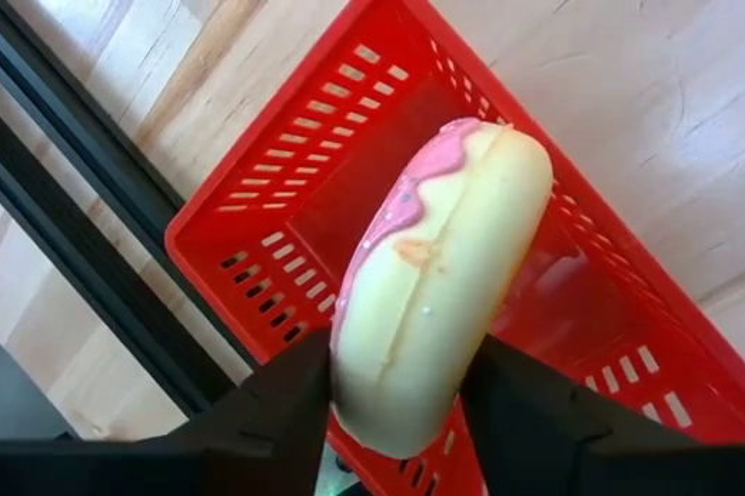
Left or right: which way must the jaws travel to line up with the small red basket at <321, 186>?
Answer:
Going by the photo, left.
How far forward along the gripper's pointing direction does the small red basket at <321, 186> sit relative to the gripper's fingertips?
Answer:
Looks like 9.5 centimetres.
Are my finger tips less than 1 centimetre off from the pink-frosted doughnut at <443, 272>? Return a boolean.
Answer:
false
